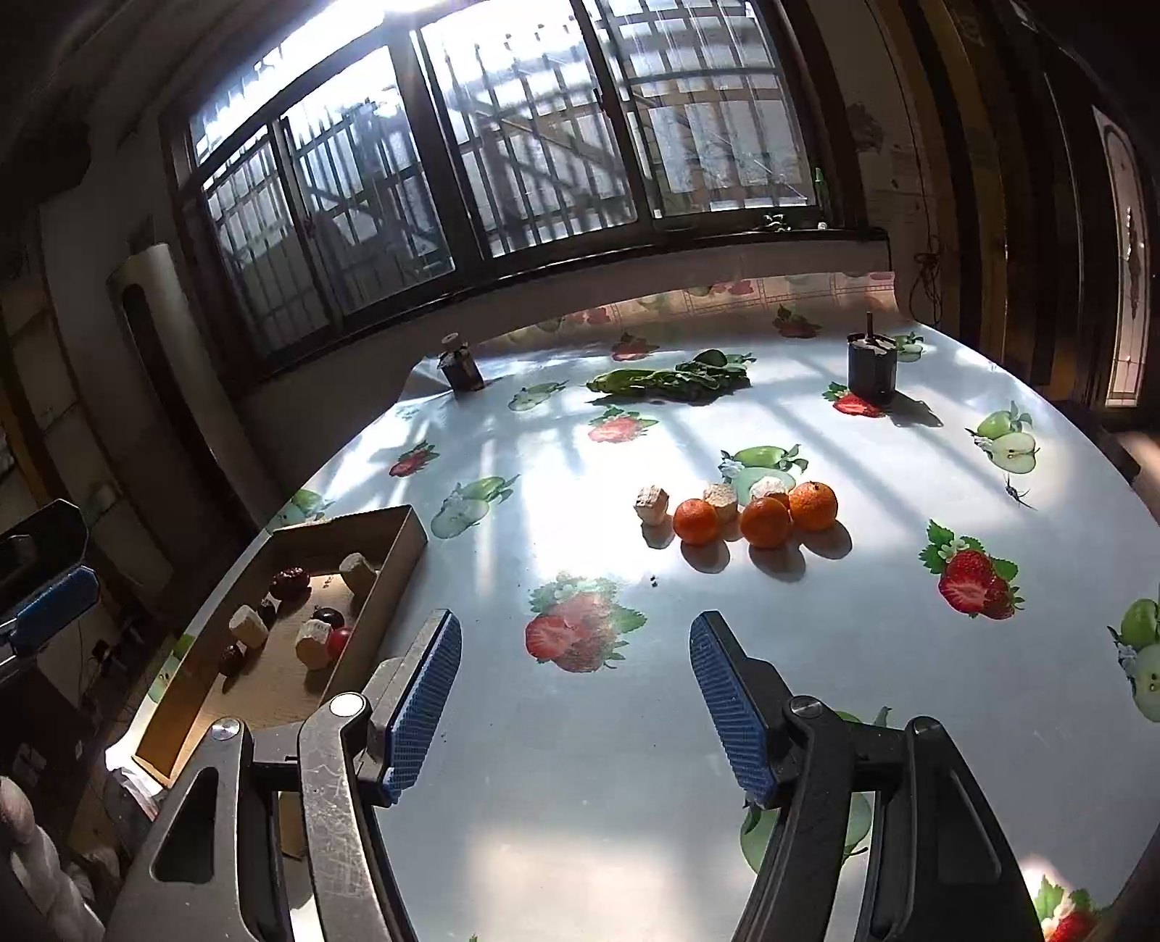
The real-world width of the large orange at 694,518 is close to 3.0 centimeters.
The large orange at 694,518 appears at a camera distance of 28.5 centimeters.
